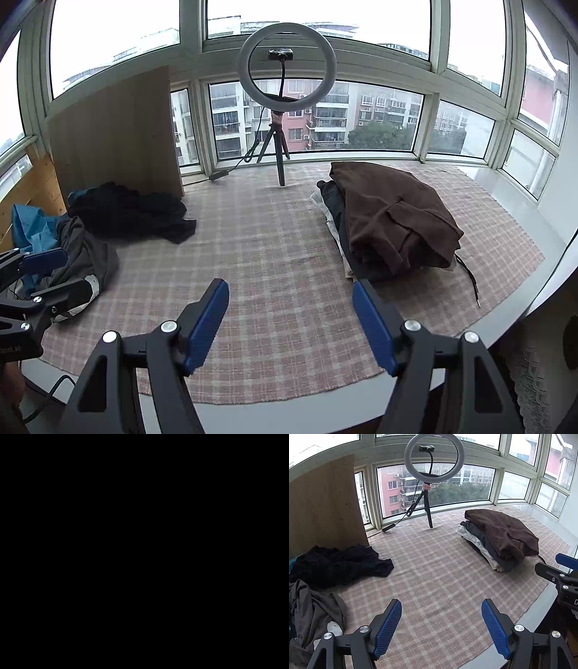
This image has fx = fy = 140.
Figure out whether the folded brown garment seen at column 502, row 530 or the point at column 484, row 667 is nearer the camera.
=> point at column 484, row 667
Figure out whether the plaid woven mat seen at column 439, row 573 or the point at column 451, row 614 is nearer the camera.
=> point at column 451, row 614
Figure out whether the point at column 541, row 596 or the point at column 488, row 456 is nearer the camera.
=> point at column 541, row 596
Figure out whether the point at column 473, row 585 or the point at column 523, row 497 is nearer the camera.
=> point at column 473, row 585
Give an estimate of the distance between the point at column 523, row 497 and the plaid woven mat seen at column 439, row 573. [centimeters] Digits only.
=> 153.6
